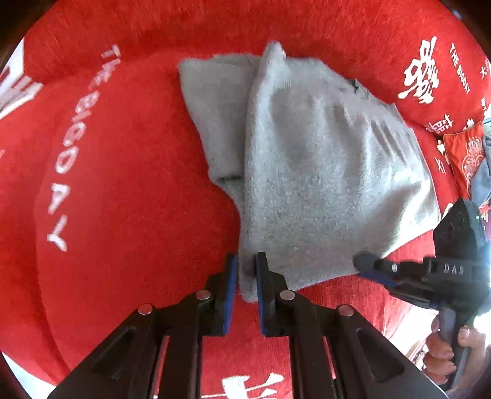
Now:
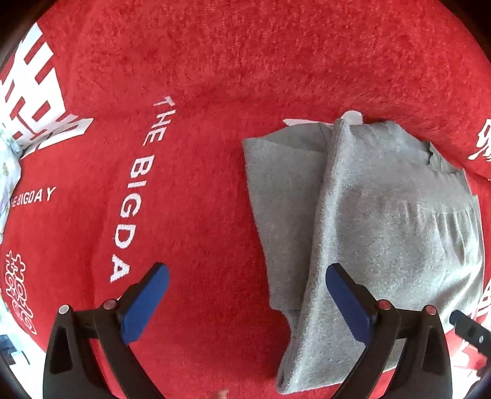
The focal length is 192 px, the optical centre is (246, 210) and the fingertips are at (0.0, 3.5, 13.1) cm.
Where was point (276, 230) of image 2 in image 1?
[209, 112]
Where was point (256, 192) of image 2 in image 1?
[189, 91]
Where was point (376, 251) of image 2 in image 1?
[313, 131]
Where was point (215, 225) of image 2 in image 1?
[153, 126]
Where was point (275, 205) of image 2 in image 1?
[209, 96]
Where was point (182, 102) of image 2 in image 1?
[127, 51]
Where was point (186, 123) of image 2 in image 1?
[130, 64]
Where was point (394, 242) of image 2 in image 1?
[329, 130]
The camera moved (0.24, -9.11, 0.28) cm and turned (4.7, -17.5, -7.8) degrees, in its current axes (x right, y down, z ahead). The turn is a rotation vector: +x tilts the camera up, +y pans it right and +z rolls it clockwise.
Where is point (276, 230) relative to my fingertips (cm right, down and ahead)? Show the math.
Match in image 1: (209, 112)
Lens distortion: too large to triangulate
Depth by eye ≈ 15.6 cm
Right of the camera = (x - centre x) · depth / focal length = (276 - 246) · 15.6 / 192 = 2.4 cm
Down from the camera = (y - centre y) · depth / focal length = (230 - 210) · 15.6 / 192 = 1.6 cm
Offset = (right, down, depth) - fingertips = (2.4, 1.6, 15.6) - (0.0, 3.5, 13.1) = (2.4, -1.9, 2.5) cm
Between the fingers? no
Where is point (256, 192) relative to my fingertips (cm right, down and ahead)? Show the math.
Match in image 1: (189, 91)
Lens distortion: too large to triangulate
Depth by eye ≈ 16.8 cm
Right of the camera = (x - centre x) · depth / focal length = (256 - 246) · 16.8 / 192 = 0.9 cm
Down from the camera = (y - centre y) · depth / focal length = (192 - 210) · 16.8 / 192 = -1.6 cm
Offset = (right, down, depth) - fingertips = (0.9, -1.6, 16.8) - (0.0, 3.5, 13.1) = (0.9, -5.1, 3.7) cm
Between the fingers? no
